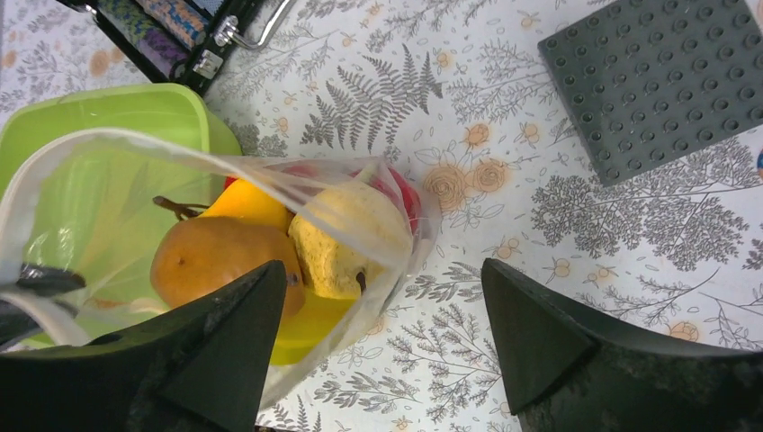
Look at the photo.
**The yellow fruit at x=245, y=202 sideways from the fingers: how far? No need to be exact. Use a full sentence.**
Lining my fingers up with the yellow fruit at x=245, y=202 takes a sideways move of 80 millimetres to the left.

